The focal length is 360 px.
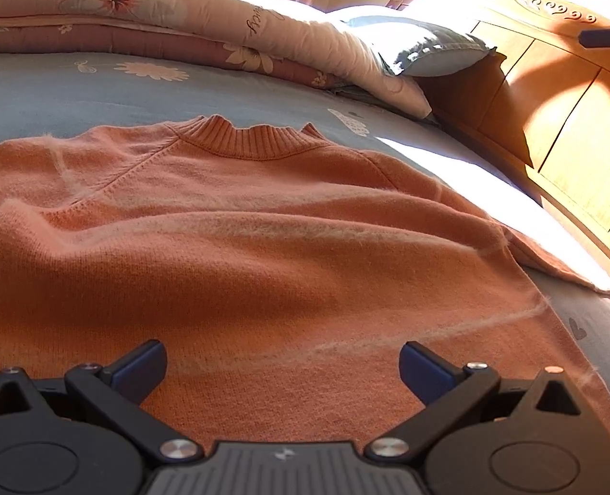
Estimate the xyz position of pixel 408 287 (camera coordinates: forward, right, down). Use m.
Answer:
(0.261, 0.078, 0.029)

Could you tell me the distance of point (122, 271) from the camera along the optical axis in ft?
0.48

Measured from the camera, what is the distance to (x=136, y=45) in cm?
66.8

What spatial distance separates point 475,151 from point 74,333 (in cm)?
108.6

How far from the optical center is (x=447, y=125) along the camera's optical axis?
105.5cm

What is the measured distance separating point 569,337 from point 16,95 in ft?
2.40

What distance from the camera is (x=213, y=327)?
0.562 feet

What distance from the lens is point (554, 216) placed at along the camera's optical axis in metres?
0.75

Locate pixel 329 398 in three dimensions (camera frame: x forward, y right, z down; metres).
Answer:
(0.163, 0.013, 0.073)

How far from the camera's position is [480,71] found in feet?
3.14

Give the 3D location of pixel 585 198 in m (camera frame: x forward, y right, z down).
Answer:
(0.672, 0.689, -0.126)

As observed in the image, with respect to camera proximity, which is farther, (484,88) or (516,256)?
(484,88)

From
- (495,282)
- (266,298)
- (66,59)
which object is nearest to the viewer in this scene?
(266,298)

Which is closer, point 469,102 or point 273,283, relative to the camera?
point 273,283

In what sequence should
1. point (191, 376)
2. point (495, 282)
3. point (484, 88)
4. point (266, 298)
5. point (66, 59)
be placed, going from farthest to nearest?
point (484, 88) > point (66, 59) > point (495, 282) > point (266, 298) > point (191, 376)

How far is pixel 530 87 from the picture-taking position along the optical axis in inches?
32.00

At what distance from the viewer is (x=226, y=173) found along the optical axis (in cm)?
32.1

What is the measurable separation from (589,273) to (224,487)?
0.72 m

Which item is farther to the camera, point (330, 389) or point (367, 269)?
point (367, 269)

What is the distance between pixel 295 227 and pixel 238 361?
0.326 feet

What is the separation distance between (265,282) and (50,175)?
192 mm

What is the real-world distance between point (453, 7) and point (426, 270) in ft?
4.54

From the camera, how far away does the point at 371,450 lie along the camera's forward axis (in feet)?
0.20
